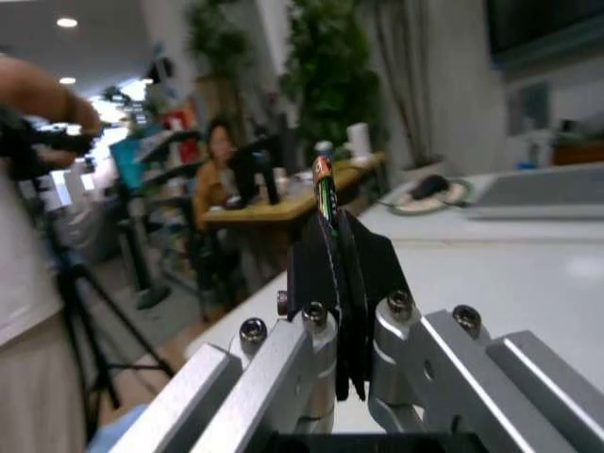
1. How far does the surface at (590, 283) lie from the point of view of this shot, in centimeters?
37.8cm, roughly.
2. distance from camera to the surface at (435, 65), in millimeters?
The camera is 2397mm from the surface at (435, 65).
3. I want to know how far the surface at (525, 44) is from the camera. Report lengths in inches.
Looks like 71.9in.
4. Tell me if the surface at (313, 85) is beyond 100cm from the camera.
yes
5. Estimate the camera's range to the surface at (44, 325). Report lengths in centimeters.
86.7cm or so.
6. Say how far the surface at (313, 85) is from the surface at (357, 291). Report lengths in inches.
That's roughly 108.0in.
